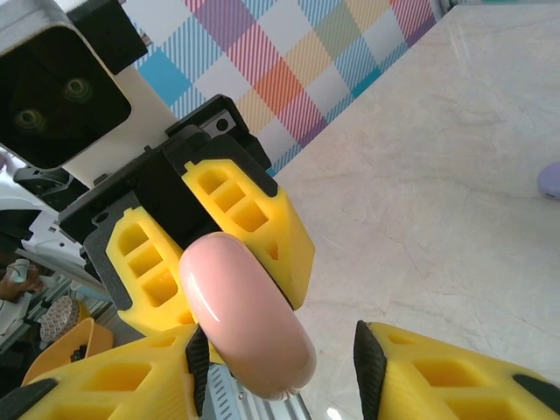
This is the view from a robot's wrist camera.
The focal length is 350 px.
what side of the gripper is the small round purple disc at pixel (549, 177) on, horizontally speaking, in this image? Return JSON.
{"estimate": "right"}
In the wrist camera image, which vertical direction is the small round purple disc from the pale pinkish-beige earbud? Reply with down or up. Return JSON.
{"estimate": "up"}
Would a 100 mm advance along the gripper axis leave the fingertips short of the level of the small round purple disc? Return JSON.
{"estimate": true}
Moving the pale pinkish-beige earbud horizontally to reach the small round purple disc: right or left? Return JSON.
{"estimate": "right"}
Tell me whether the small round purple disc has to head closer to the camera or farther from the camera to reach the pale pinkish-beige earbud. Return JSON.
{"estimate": "closer"}
